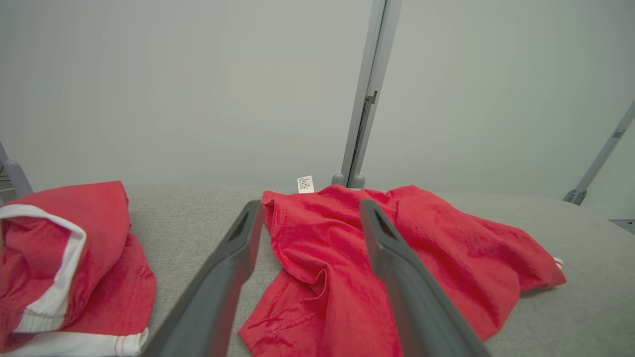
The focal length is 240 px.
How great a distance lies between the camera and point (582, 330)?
0.752 ft

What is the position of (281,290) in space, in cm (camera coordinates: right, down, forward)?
(-3.3, 10.9, 22.8)

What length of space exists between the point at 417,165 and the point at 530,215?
1.235ft

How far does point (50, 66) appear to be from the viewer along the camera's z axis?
513 millimetres

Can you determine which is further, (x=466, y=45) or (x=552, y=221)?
(x=466, y=45)

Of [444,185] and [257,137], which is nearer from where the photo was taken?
[257,137]

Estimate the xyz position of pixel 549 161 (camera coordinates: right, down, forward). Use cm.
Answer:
(85.5, -4.5, 86.6)

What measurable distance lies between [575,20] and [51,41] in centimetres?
131.9

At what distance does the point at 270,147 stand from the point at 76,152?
1.667 ft

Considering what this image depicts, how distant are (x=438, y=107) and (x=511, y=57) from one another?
240 mm

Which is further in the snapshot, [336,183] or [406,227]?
[336,183]

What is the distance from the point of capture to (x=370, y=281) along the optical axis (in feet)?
0.78

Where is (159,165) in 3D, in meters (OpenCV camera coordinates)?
(-0.436, -0.022, 0.676)

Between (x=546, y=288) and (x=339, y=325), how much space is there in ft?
0.88

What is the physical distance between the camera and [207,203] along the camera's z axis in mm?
354

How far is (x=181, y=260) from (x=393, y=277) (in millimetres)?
249

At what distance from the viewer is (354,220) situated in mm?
320

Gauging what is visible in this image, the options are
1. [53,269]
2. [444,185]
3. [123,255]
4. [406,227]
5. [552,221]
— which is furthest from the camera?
[444,185]

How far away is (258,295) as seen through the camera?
8.80 inches

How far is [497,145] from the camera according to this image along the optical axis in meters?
0.81

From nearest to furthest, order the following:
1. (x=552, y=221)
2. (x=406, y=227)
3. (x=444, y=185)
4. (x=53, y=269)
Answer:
(x=53, y=269) < (x=406, y=227) < (x=552, y=221) < (x=444, y=185)

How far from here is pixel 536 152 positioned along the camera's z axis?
2.755 ft

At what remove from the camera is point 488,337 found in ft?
0.69
